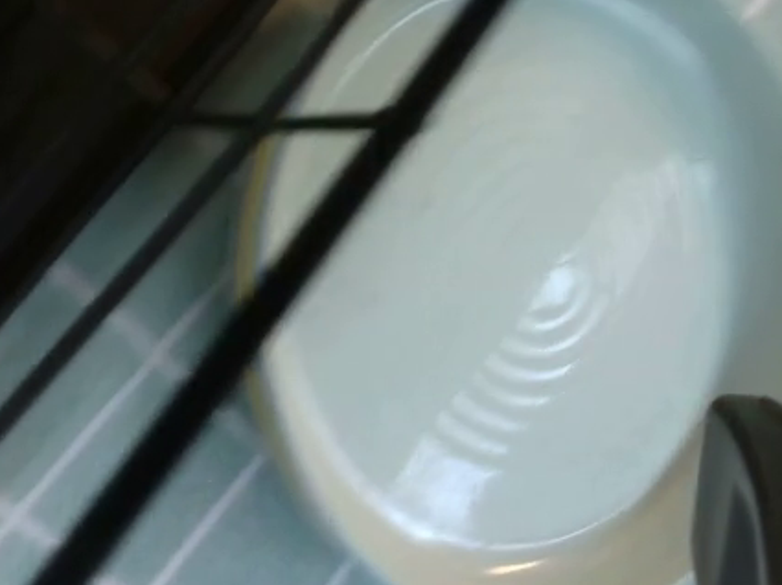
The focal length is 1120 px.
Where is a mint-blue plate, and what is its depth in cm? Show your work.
Pixel: (536, 263)
Edge pixels: (390, 580), (762, 55)
Apparent size = √((762 - 390)² + (580 - 55)²) = 643 px
Real size ≈ 18.0 cm
Distance from the camera = focal length × real size / apparent size = 1120 × 18.0 / 643 = 31.4 cm
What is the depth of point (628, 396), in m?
0.32
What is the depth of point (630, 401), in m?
0.32
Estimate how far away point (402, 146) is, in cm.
28.6
